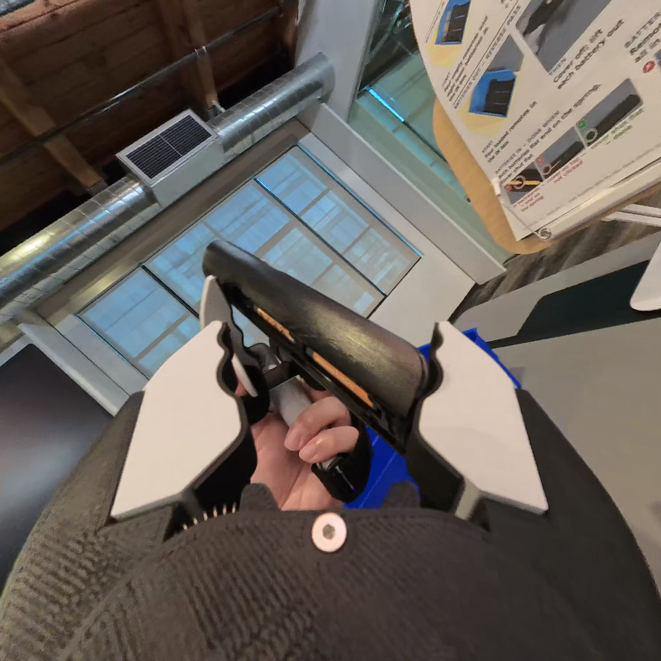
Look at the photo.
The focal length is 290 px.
In this image, the depth of the spot at pixel x=576, y=626 is roughly 0.04m.
In this image, the depth of the spot at pixel x=255, y=128 is roughly 2.59m.
In this image, the depth of the spot at pixel x=652, y=245 is roughly 0.38m.
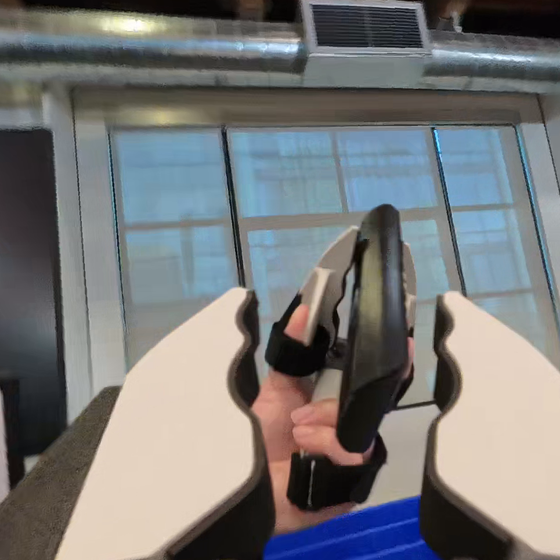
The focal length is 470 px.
In this image, the depth of the blue bin at pixel x=350, y=549 is roughly 0.51m.
In this image, the depth of the spot at pixel x=94, y=425 is roughly 0.09m.
In this image, the depth of the spot at pixel x=4, y=239 is roughly 1.47m.
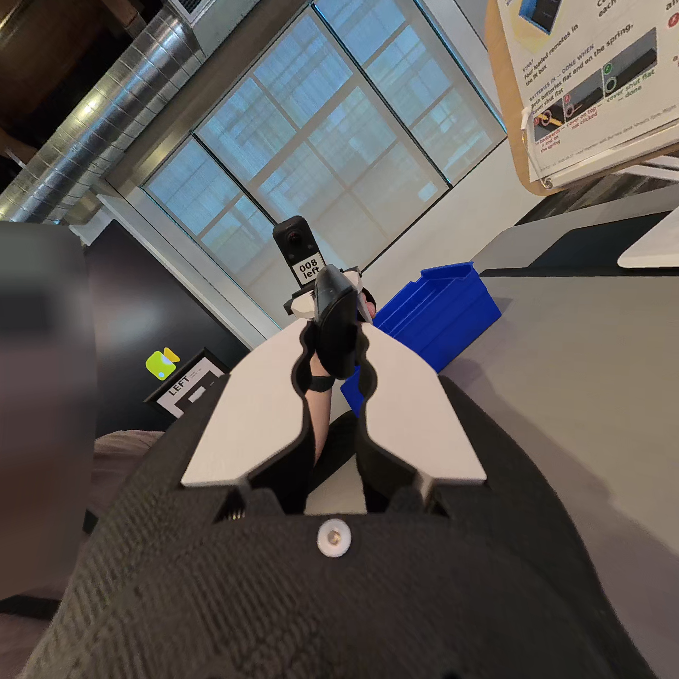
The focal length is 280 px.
In this image, the depth of the instruction board at pixel x=595, y=92 is roughly 0.26m.
In this image, the depth of the spot at pixel x=650, y=306 is roughly 0.28m.
In this image, the depth of the remote at pixel x=336, y=341 is roughly 0.13m.
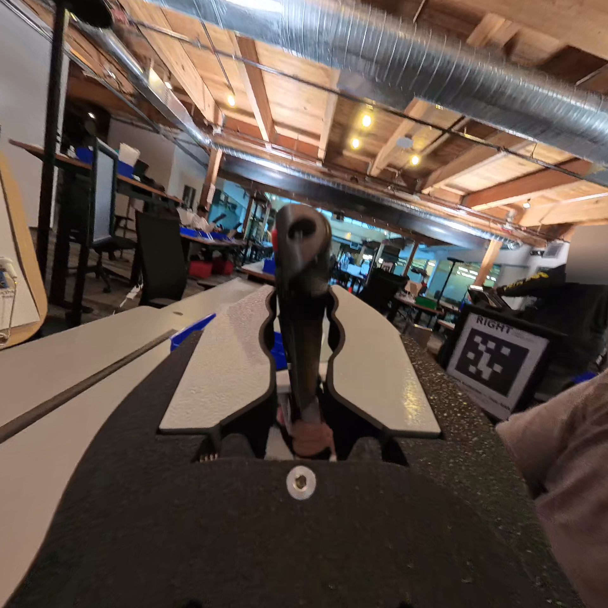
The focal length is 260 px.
In this image, the depth of the wooden ceiling at pixel x=296, y=95 is roughly 4.27m.
In this image, the depth of the spot at pixel x=338, y=44 is roughly 1.96m.
In this image, the depth of the black chair at pixel x=161, y=260 is roughly 1.38m.
